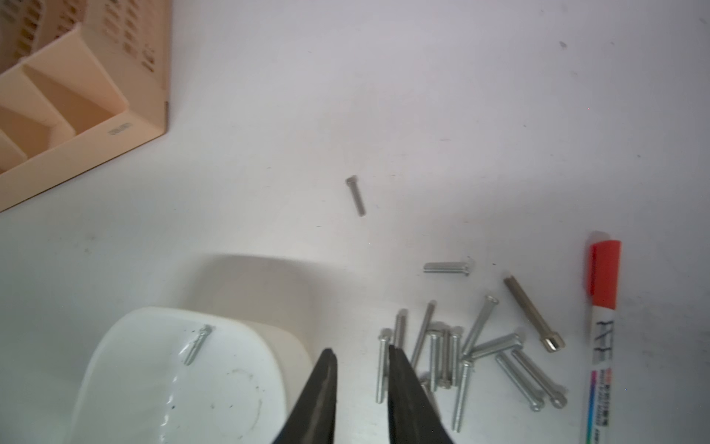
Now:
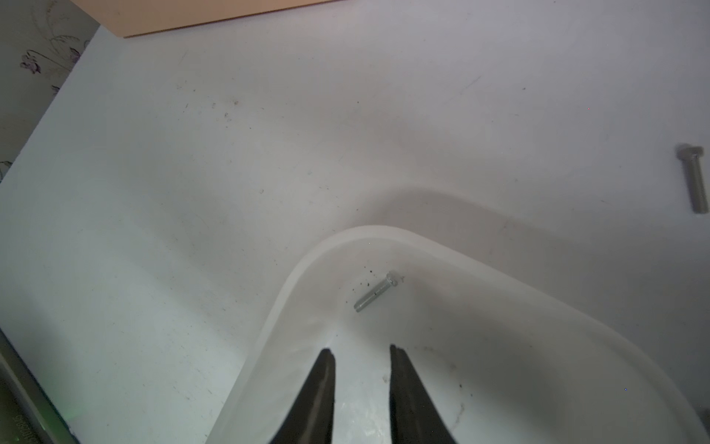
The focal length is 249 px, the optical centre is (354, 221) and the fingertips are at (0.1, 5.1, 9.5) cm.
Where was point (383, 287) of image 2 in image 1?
[201, 339]
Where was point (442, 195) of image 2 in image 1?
[231, 256]
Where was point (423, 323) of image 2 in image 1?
[230, 353]
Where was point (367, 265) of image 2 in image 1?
[185, 328]
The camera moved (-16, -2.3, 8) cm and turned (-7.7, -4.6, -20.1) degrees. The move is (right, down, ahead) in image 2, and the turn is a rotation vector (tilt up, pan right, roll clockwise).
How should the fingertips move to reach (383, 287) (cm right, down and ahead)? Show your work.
Same point in image 1: (201, 339)
Lens distortion: small
With the camera's turn undone = (201, 339) rotated by (7.7, 4.6, 20.1) degrees = (209, 246)
Shift in x = 209 − 383 = -174 px
Pixels from centre = 209 − 354 = -145 px
Depth = (focal length × move right − pixels from centre × move ahead) ÷ shift = (249 × (-16) − (-145) × 8) ÷ (-174) = (-3984 − (-1160)) ÷ (-174) = -2824 ÷ (-174) = 16.2 cm
Right of the camera ≈ 1.9 cm
Down from the camera ≈ 4.0 cm
From the fingertips = (right, down, depth) − fingertips = (1.9, 4.0, 16.2) − (0.1, 5.1, 9.5) = (1.8, -1.1, 6.7) cm
Is that point where the fingertips would close? no
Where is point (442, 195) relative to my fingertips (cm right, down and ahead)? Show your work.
Same point in image 1: (231, 256)
Lens distortion: small
With the camera's turn undone = (231, 256) rotated by (7.7, 4.6, 20.1) degrees = (256, 183)
Shift in x = 256 − 442 = -186 px
Pixels from centre = 256 − 354 = -98 px
Depth = (focal length × move right − pixels from centre × move ahead) ÷ shift = (249 × (-16) − (-98) × 8) ÷ (-186) = (-3984 − (-784)) ÷ (-186) = -3200 ÷ (-186) = 17.2 cm
Right of the camera = (x − centre x) × depth ÷ focal length = (442 − 354) × 17.2 ÷ 249 = 6.1 cm
Down from the camera = (y − centre y) × depth ÷ focal length = (195 − 221) × 17.2 ÷ 249 = -1.8 cm
From the fingertips = (right, down, depth) − fingertips = (6.1, -1.8, 17.2) − (0.1, 5.1, 9.5) = (6.0, -6.9, 7.7) cm
Is that point where the fingertips would close? no
